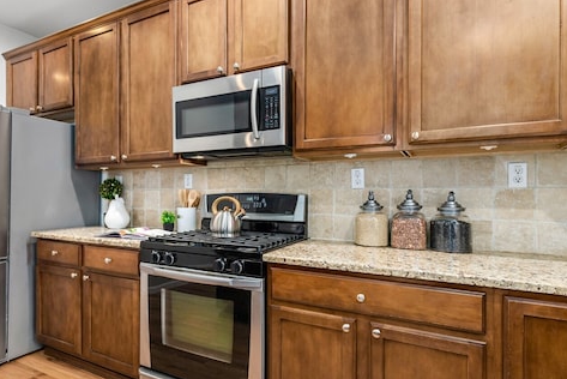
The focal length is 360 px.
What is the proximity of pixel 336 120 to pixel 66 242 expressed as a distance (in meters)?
1.89

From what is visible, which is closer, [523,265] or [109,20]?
[523,265]

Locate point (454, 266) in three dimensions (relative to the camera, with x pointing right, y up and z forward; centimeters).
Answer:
(64, -29, 143)

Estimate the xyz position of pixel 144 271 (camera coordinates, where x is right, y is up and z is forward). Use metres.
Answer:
(-0.76, -0.45, 1.85)

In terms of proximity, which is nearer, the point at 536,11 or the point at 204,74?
the point at 536,11

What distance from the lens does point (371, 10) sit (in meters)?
1.75

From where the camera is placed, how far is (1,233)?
220 centimetres

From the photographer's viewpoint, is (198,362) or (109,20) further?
(109,20)

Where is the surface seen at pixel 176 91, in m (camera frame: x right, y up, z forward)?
(-0.66, 0.60, 2.15)

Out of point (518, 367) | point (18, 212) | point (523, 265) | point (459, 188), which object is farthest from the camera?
point (18, 212)

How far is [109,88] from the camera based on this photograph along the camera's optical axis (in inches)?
97.0

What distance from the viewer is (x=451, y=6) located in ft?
5.30

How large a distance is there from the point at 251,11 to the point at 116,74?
1.10 meters

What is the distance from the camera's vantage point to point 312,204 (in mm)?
2198

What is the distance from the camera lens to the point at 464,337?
1.32 m

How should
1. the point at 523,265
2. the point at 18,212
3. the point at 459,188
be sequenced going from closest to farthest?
the point at 523,265 → the point at 459,188 → the point at 18,212

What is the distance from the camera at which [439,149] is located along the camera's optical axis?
1.72 meters

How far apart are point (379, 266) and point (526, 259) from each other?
690 millimetres

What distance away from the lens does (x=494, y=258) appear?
164cm

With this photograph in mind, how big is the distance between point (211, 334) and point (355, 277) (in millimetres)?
782

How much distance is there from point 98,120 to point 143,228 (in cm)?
86

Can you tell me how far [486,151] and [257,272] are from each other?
3.95 feet

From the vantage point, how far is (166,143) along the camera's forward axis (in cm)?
226
